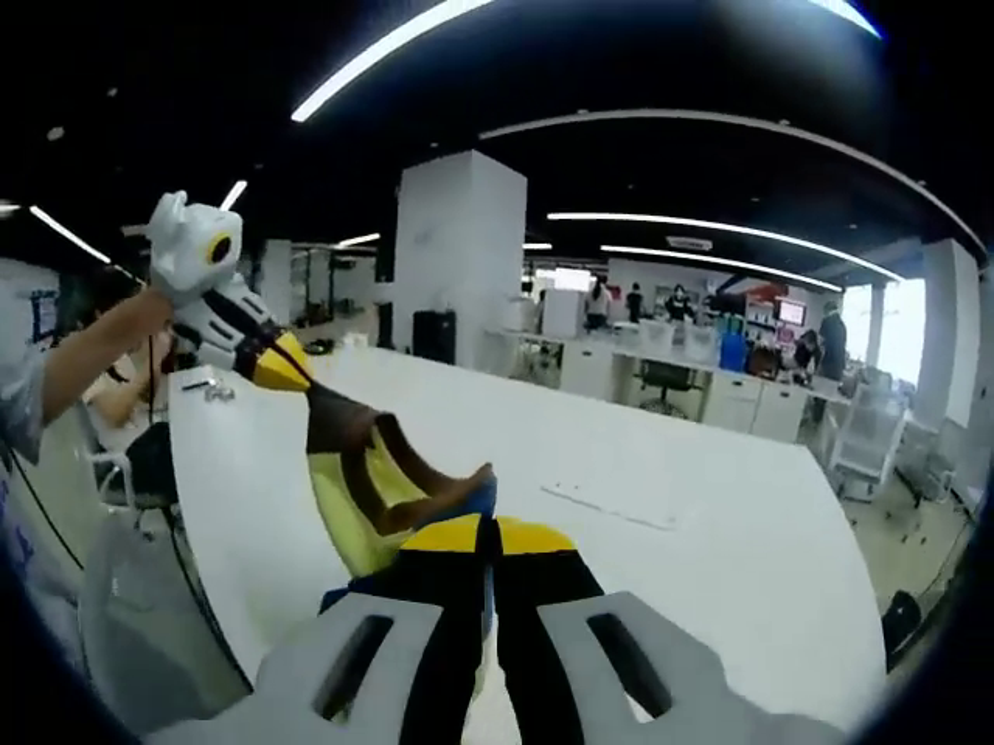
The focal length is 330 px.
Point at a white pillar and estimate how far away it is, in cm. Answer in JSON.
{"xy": [451, 249], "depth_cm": 297.3}
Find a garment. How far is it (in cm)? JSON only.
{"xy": [373, 481], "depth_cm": 20.3}
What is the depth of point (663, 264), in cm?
587.9
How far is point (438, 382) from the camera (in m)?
1.232
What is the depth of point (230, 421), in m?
0.716
